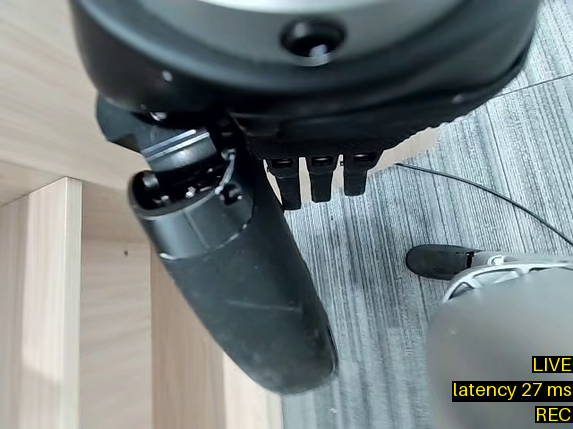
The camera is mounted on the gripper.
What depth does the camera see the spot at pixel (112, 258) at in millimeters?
625
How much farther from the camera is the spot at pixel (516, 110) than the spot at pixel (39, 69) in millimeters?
345
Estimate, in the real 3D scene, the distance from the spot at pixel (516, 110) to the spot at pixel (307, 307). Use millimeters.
677
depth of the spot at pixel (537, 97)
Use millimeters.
514
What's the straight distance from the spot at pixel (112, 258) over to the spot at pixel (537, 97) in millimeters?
952
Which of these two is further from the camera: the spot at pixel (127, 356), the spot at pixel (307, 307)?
spot at pixel (127, 356)
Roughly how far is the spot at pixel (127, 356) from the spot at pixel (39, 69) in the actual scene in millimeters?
628
